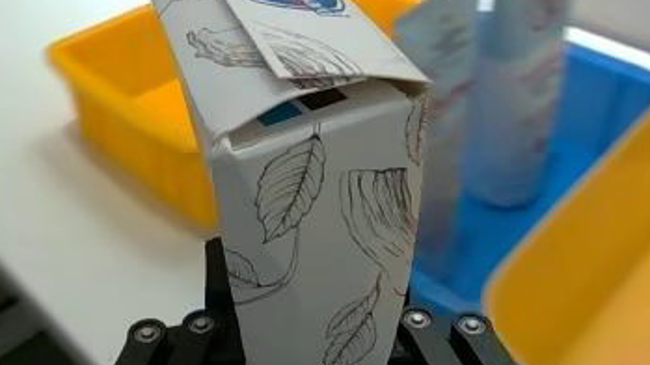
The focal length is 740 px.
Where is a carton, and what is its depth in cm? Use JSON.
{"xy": [306, 103], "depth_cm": 10.9}
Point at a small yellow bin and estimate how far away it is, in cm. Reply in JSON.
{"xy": [116, 66], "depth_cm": 55.0}
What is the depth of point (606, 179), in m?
0.33
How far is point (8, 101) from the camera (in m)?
0.61
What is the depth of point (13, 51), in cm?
67.2
